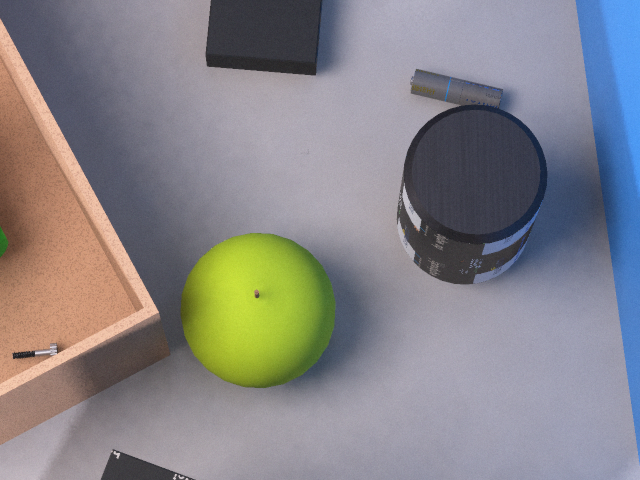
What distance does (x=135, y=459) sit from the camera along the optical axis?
120.8cm

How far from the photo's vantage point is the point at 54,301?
143.3cm

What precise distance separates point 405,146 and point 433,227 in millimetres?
129

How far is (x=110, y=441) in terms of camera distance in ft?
4.655

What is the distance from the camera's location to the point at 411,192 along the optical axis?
1.339 metres

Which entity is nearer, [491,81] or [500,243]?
[500,243]

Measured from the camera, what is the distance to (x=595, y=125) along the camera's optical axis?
1.449 meters

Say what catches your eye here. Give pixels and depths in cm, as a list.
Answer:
- battery (454, 89): 144.9 cm
- bolt (37, 352): 142.0 cm

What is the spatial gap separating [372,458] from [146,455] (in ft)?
0.402

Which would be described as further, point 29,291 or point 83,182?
point 29,291

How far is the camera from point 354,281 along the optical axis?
1439mm

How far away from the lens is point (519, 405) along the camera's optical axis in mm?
1425

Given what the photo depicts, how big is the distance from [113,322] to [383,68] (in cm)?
20.8

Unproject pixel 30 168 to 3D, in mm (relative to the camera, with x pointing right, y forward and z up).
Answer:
(-161, 1449, 40)

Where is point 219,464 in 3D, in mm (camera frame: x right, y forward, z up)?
(-54, 1416, -122)

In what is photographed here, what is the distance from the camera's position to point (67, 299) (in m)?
1.433

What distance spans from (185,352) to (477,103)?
8.37 inches
